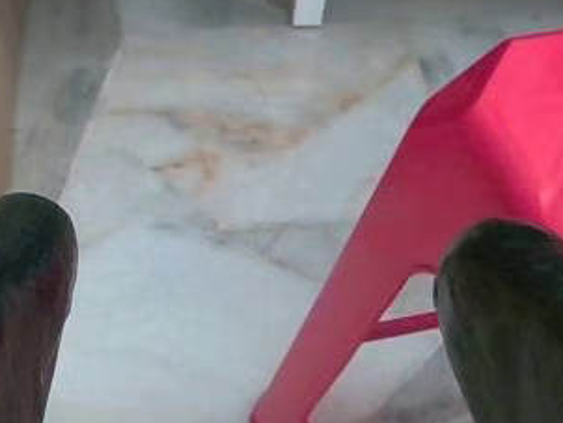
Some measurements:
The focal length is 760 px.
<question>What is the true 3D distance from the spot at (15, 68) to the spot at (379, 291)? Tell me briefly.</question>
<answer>Just about 645mm.</answer>
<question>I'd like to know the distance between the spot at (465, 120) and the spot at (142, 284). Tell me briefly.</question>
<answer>Somewhere around 505mm.</answer>
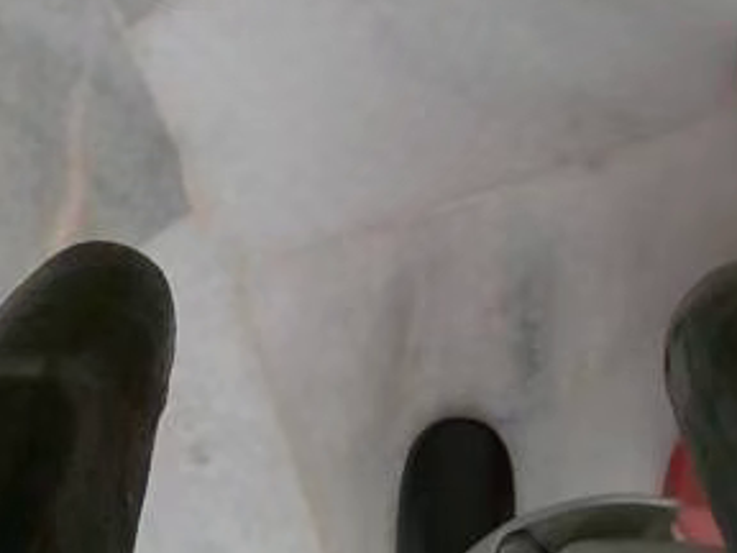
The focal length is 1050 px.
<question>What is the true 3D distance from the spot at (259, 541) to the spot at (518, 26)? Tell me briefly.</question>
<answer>Just about 372mm.</answer>
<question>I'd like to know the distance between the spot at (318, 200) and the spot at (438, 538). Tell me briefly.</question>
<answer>Somewhere around 226mm.</answer>
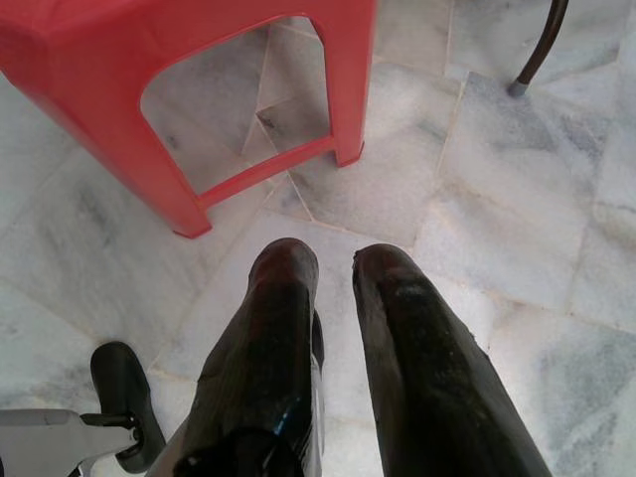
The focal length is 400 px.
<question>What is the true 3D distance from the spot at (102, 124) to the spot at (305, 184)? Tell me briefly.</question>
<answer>Just about 384mm.</answer>
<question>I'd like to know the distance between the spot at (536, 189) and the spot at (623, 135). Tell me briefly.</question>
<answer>Somewhere around 194mm.</answer>
